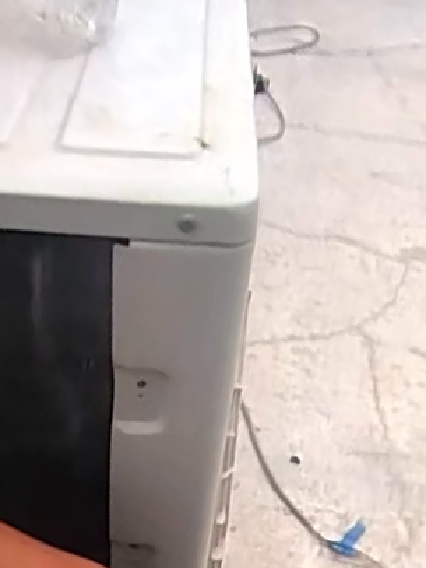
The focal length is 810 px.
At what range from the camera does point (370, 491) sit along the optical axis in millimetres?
1136

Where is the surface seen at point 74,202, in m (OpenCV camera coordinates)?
(-0.060, -0.035, 0.349)

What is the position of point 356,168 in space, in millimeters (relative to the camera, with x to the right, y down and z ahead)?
(344, -275, 2002)

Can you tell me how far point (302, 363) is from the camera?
1357 millimetres

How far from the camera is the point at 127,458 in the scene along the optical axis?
1.463 ft

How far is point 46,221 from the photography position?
0.356 metres

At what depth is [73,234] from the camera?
36.3 cm

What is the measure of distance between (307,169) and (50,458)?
1.586 m

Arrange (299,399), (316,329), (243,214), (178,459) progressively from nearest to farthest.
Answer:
(243,214), (178,459), (299,399), (316,329)

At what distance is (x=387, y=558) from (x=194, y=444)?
0.683 meters

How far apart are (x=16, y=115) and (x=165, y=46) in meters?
0.126

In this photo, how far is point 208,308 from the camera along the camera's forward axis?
0.385 meters

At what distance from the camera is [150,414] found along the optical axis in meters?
0.428

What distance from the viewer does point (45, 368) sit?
42.1 cm

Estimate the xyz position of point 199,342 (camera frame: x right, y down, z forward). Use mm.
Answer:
(-7, 29, 399)

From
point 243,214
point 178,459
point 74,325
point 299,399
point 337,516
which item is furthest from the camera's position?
point 299,399

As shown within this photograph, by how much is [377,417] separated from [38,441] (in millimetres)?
910

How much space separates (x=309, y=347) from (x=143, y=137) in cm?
103.8

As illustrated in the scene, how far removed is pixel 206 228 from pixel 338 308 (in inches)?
48.38

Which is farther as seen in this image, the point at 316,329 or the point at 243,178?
the point at 316,329

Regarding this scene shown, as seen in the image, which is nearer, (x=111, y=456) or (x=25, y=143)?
(x=25, y=143)

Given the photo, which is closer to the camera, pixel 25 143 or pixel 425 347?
pixel 25 143

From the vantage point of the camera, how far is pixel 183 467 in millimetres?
446
